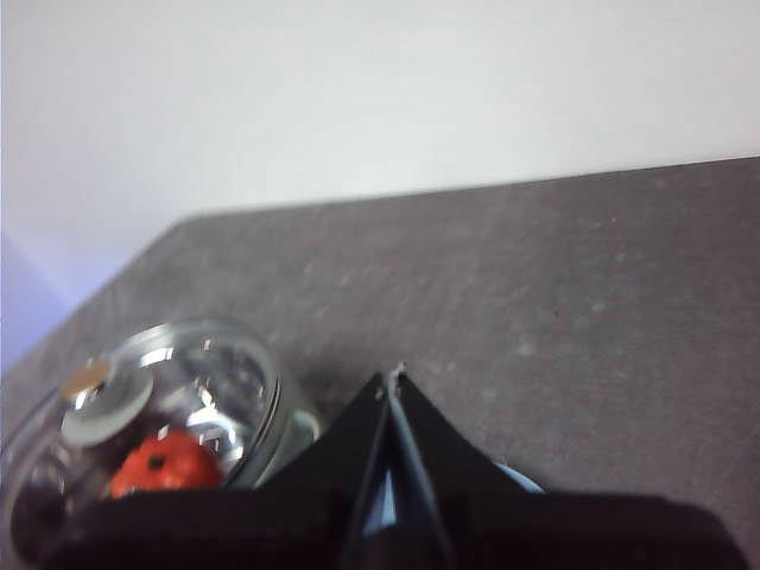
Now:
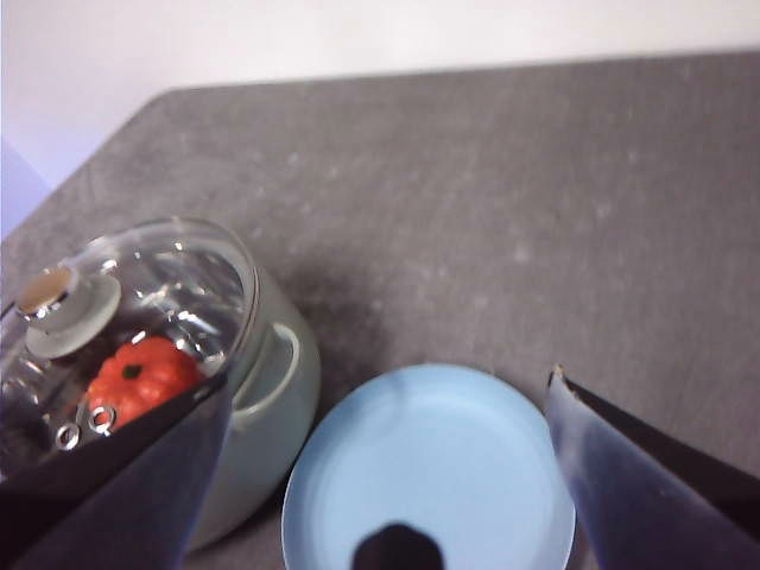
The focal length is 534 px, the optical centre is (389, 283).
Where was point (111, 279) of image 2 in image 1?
[145, 372]
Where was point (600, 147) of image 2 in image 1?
[590, 251]
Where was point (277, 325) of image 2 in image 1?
[297, 412]
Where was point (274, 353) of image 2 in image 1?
[293, 441]
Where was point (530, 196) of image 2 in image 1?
[529, 295]
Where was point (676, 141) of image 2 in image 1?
[659, 244]
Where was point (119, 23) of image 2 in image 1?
[152, 156]
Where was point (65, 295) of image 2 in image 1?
[103, 385]
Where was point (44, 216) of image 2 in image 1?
[68, 329]
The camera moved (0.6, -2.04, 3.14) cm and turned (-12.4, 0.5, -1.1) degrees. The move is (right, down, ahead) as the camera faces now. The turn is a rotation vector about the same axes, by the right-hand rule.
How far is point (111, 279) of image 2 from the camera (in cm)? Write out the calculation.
Same point in image 1: (145, 372)
Lens distortion: small
Corrected for the turn = (145, 372) rotated by (12.4, -0.5, 1.1) degrees = (142, 251)
Shift in x = 142 - 111 = 31 px
Pixels from centre = 142 - 389 = -247 px
Depth = (focal length * move right - pixels from centre * move ahead) / shift = (534 * 0.6 - (-247) * 3.14) / 31 = (320.4 - (-775.58)) / 31 = 1095.98 / 31 = 35.4 cm
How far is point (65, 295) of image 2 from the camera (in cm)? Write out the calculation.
Same point in image 1: (103, 385)
Lens distortion: small
Corrected for the turn = (103, 385) rotated by (12.4, -0.5, 1.1) degrees = (101, 263)
Shift in x = 101 - 65 = 36 px
Pixels from centre = 101 - 389 = -288 px
Depth = (focal length * move right - pixels from centre * move ahead) / shift = (534 * 0.6 - (-288) * 3.14) / 36 = (320.4 - (-904.32)) / 36 = 1224.72 / 36 = 34.0 cm
